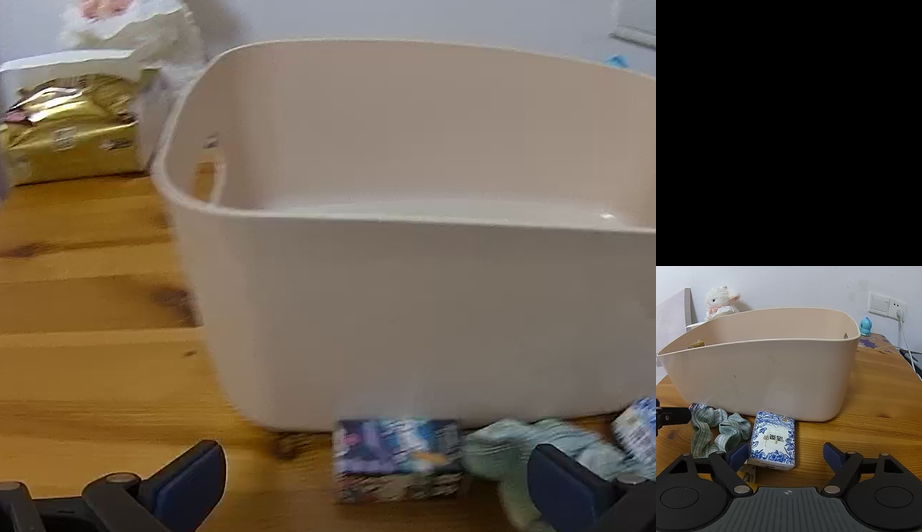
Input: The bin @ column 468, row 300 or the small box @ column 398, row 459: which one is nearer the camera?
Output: bin
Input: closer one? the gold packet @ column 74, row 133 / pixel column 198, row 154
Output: pixel column 198, row 154
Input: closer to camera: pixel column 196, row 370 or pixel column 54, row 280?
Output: pixel column 196, row 370
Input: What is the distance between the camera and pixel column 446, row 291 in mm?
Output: 154
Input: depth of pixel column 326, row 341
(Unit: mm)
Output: 171
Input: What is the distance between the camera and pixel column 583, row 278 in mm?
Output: 150
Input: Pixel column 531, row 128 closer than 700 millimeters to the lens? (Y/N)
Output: Y
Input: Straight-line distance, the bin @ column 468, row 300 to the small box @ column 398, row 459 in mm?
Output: 69
